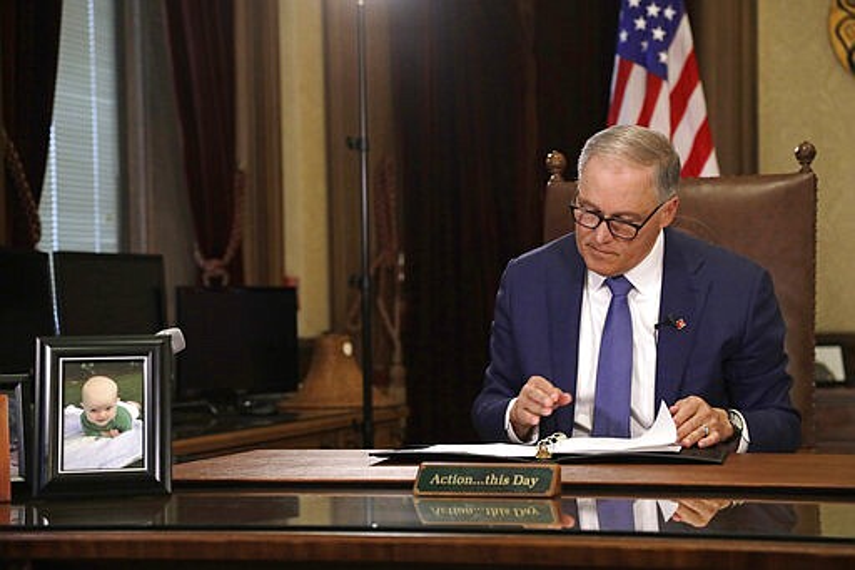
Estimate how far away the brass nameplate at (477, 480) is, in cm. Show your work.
Endpoints: (414, 480), (560, 480)
Physical span: about 19.5 cm
Span in pixels = 560 - 414 = 146 px
Focal length: about 1450 px
Depth = focal length * physical span / span in pixels = 1450 * 19.5 / 146 = 193.7 cm
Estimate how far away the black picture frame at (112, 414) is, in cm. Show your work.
Endpoints: (103, 336), (103, 495)
Physical span: about 22.5 cm
Span in pixels = 495 - 336 = 159 px
Depth = focal length * physical span / span in pixels = 1450 * 22.5 / 159 = 205.2 cm
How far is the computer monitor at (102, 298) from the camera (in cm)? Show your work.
Endpoints: (55, 295), (165, 295)
Physical span: about 32.4 cm
Span in pixels = 165 - 55 = 110 px
Depth = focal length * physical span / span in pixels = 1450 * 32.4 / 110 = 427.1 cm
